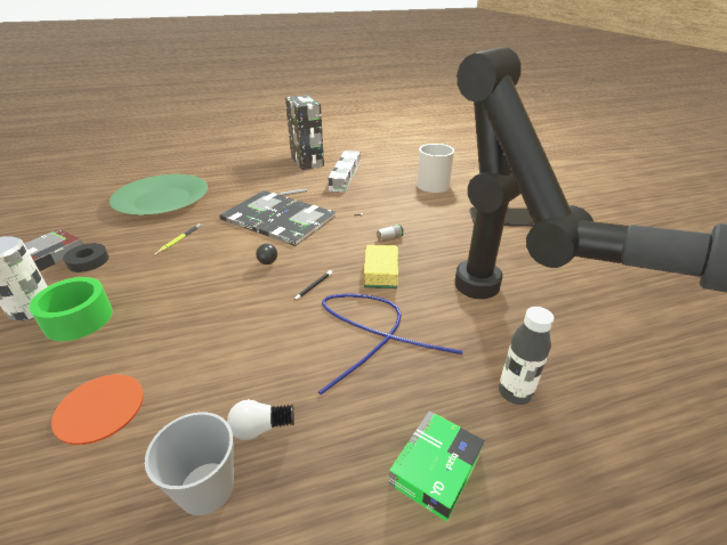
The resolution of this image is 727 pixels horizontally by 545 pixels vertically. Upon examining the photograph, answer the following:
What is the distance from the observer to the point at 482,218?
26.05 inches

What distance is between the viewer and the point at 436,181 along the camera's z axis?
1045 millimetres

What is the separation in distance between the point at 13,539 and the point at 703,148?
1.753m

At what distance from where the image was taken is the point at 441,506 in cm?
43.4

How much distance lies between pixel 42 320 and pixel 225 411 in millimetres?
319

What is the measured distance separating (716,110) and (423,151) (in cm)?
135.2

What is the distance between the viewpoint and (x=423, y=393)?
57.3 centimetres

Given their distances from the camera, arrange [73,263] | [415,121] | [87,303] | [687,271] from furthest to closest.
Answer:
[415,121] → [73,263] → [87,303] → [687,271]

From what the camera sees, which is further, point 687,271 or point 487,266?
point 487,266

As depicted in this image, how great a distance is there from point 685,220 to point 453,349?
2.287 ft

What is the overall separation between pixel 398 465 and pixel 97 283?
21.59 inches

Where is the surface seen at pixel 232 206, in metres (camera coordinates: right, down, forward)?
(-0.304, -0.153, 1.002)

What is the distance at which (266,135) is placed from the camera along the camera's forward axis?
4.613ft

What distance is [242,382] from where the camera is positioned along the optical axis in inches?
23.16

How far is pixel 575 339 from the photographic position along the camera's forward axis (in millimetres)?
654

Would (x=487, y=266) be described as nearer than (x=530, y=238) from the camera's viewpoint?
No

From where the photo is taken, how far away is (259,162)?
1219 millimetres

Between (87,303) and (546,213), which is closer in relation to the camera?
(546,213)

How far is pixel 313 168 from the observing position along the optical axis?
3.882 ft

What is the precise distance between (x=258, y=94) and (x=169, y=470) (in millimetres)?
1698

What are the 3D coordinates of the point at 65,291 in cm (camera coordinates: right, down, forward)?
(-47.9, 3.0, 69.5)

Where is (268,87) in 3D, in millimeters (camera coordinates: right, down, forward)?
(-422, -827, 1924)

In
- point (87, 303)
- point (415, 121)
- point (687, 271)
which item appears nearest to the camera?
point (687, 271)
